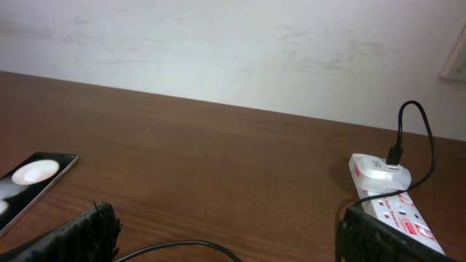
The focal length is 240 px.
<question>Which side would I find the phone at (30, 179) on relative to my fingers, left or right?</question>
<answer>left</answer>
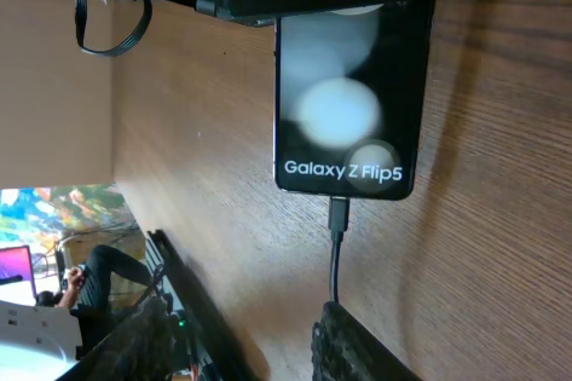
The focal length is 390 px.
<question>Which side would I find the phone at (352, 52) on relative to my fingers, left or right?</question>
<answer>right</answer>
